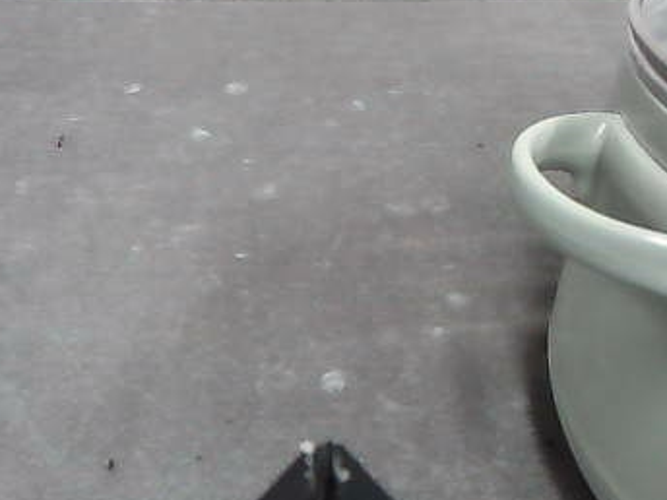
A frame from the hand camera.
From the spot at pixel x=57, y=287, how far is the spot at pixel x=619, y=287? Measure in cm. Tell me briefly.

Approximately 24.6 cm.

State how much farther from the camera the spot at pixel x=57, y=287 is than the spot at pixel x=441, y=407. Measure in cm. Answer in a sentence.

It's 6.3 cm farther away.

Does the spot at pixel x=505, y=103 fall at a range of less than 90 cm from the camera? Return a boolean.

true

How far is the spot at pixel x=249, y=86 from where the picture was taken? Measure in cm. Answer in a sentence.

The camera is 57.6 cm from the spot at pixel x=249, y=86.

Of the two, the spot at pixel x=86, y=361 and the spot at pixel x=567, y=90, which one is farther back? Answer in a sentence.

The spot at pixel x=567, y=90 is further away.

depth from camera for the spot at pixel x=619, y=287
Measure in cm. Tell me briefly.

Close to 22.5 cm.

